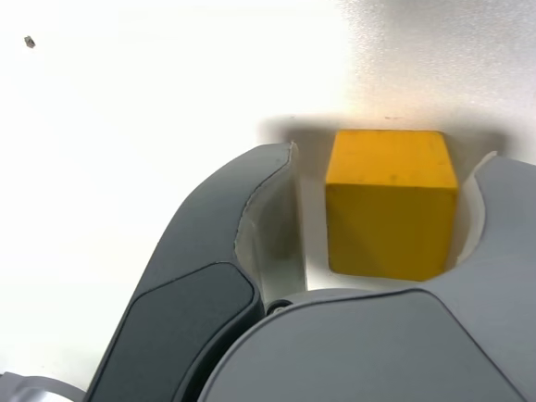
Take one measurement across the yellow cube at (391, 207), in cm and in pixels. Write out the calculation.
True span ~ 5.4 cm
Edge pixels: (390, 277), (393, 130)
Apparent span = sqrt((393 - 390)**2 + (277 - 130)**2) = 147 px
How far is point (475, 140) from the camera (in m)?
0.136
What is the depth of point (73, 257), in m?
0.229
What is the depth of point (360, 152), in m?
0.126
